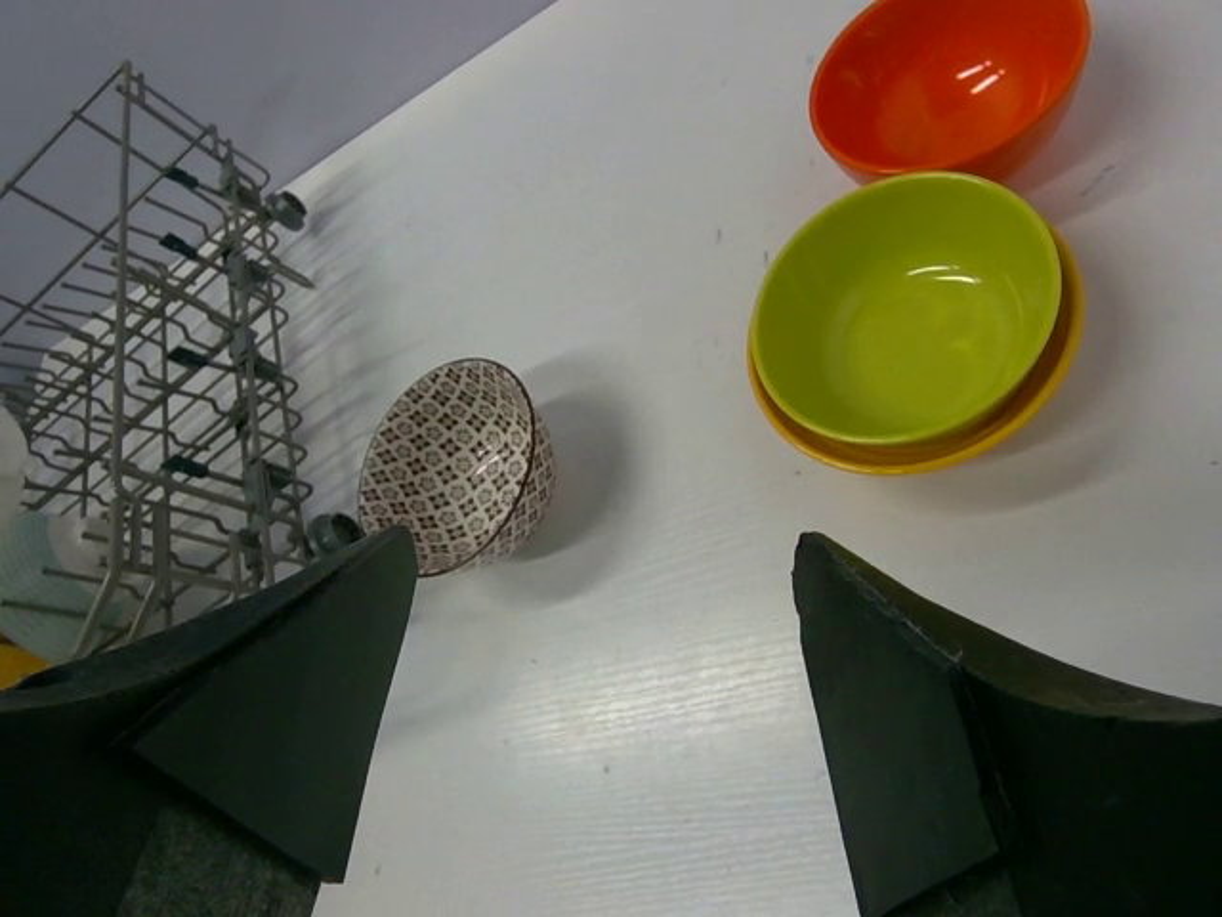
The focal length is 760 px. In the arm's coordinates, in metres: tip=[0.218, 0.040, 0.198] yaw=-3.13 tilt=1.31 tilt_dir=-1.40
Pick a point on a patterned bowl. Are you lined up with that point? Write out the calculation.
Patterned bowl: at (461, 463)
Spot straight below the gripper: (865, 665)
Gap right in the picture ~ -0.199 m
Gap up in the picture ~ 0.116 m
Picture right, in the arm's axes = (cos(yaw), sin(yaw)) = (cos(-3.13), sin(-3.13)) = (-1.000, -0.012)
Picture up, in the arm's axes = (-sin(yaw), cos(yaw)) = (0.012, -1.000)
Move = gap right * picture right + gap up * picture up = -0.199 * (-1.000, -0.012) + 0.116 * (0.012, -1.000) = (0.200, -0.114) m
New position = tip + move = (0.218, 0.040) + (0.200, -0.114) = (0.418, -0.074) m
Length of the move = sqrt(0.200**2 + (-0.114)**2) = 0.230 m
Lined up (within 0.02 m)? 0.230 >= 0.02, so no
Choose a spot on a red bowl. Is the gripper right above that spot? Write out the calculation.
Red bowl: at (948, 85)
Spot straight below the gripper: (865, 665)
Gap right in the picture ~ 0.074 m
Gap up in the picture ~ 0.255 m
Picture right, in the arm's axes = (cos(yaw), sin(yaw)) = (cos(-3.13), sin(-3.13)) = (-1.000, -0.012)
Picture up, in the arm's axes = (-sin(yaw), cos(yaw)) = (0.012, -1.000)
Move = gap right * picture right + gap up * picture up = 0.074 * (-1.000, -0.012) + 0.255 * (0.012, -1.000) = (-0.071, -0.256) m
New position = tip + move = (0.218, 0.040) + (-0.071, -0.256) = (0.147, -0.216) m
Length of the move = sqrt((-0.071)**2 + (-0.256)**2) = 0.266 m
Lined up (within 0.02 m)? 0.266 >= 0.02, so no
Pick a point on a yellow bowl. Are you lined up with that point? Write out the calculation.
Yellow bowl: at (940, 453)
Spot straight below the gripper: (865, 665)
Gap right in the picture ~ 0.047 m
Gap up in the picture ~ 0.065 m
Picture right, in the arm's axes = (cos(yaw), sin(yaw)) = (cos(-3.13), sin(-3.13)) = (-1.000, -0.012)
Picture up, in the arm's axes = (-sin(yaw), cos(yaw)) = (0.012, -1.000)
Move = gap right * picture right + gap up * picture up = 0.047 * (-1.000, -0.012) + 0.065 * (0.012, -1.000) = (-0.046, -0.066) m
New position = tip + move = (0.218, 0.040) + (-0.046, -0.066) = (0.172, -0.026) m
Length of the move = sqrt((-0.046)**2 + (-0.066)**2) = 0.080 m
Lined up (within 0.02 m)? 0.080 >= 0.02, so no
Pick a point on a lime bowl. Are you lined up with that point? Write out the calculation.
Lime bowl: at (905, 310)
Spot straight below the gripper: (865, 665)
Gap right in the picture ~ 0.040 m
Gap up in the picture ~ 0.145 m
Picture right, in the arm's axes = (cos(yaw), sin(yaw)) = (cos(-3.13), sin(-3.13)) = (-1.000, -0.012)
Picture up, in the arm's axes = (-sin(yaw), cos(yaw)) = (0.012, -1.000)
Move = gap right * picture right + gap up * picture up = 0.040 * (-1.000, -0.012) + 0.145 * (0.012, -1.000) = (-0.038, -0.145) m
New position = tip + move = (0.218, 0.040) + (-0.038, -0.145) = (0.180, -0.105) m
Length of the move = sqrt((-0.038)**2 + (-0.145)**2) = 0.150 m
Lined up (within 0.02 m)? 0.150 >= 0.02, so no
